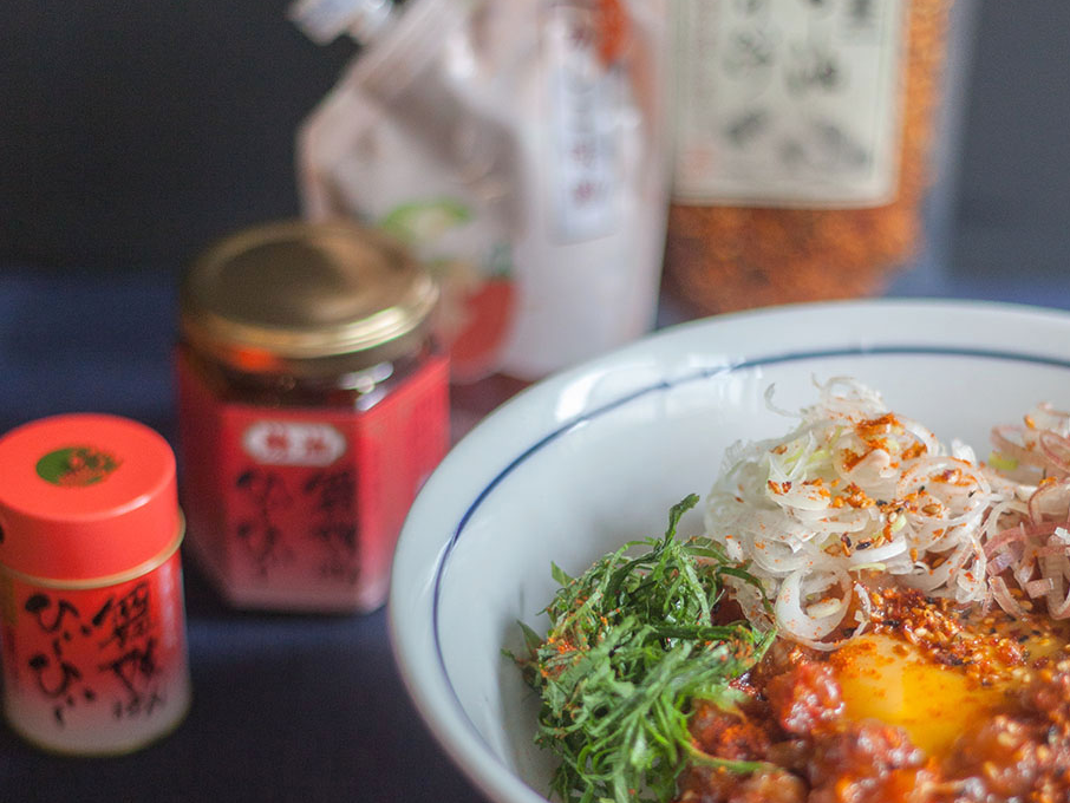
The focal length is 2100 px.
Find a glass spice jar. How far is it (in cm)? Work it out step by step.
Position in the image: (306, 411)
Edge pixels: (295, 611), (318, 223)
Apparent span = √((318 - 295)² + (611 - 223)²) = 389 px
Actual span ≈ 9.2 cm
Distance from the camera = focal length × actual span / apparent span = 2100 × 9.2 / 389 = 49.7 cm
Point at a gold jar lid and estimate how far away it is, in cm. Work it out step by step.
Position in the image: (306, 299)
Edge pixels: (181, 301), (436, 294)
Apparent span = √((436 - 181)² + (301 - 294)²) = 255 px
Actual span ≈ 6.0 cm
Distance from the camera = focal length × actual span / apparent span = 2100 × 6.0 / 255 = 49.4 cm
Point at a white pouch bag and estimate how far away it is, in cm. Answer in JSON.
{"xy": [506, 135], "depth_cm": 56.2}
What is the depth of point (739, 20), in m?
0.568
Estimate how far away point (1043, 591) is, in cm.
43.1
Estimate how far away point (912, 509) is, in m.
0.431
